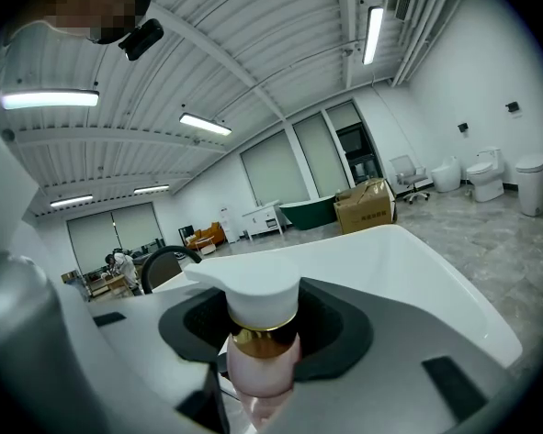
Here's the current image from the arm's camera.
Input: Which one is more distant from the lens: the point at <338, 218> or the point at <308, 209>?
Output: the point at <308, 209>
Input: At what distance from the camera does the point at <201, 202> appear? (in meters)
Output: 5.00 meters
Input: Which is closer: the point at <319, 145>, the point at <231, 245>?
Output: the point at <319, 145>
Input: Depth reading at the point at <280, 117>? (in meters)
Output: 2.94 meters
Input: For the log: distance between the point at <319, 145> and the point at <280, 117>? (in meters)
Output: 1.17 meters
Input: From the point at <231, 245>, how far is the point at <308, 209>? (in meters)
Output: 2.50 meters
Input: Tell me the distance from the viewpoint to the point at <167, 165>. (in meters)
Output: 3.35 meters
